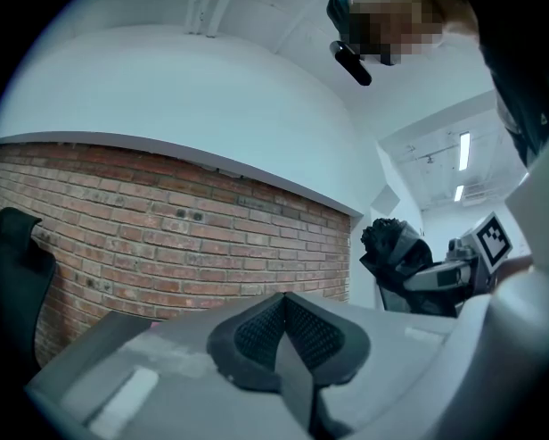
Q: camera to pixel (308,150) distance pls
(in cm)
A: 69.1 centimeters
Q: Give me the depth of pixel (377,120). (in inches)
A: 34.8 inches
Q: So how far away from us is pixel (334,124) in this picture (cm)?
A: 92.8 centimeters
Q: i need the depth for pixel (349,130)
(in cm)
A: 106.6 centimeters
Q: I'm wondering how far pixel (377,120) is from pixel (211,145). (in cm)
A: 142.2 centimeters
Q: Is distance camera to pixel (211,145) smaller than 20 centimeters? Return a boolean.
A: false
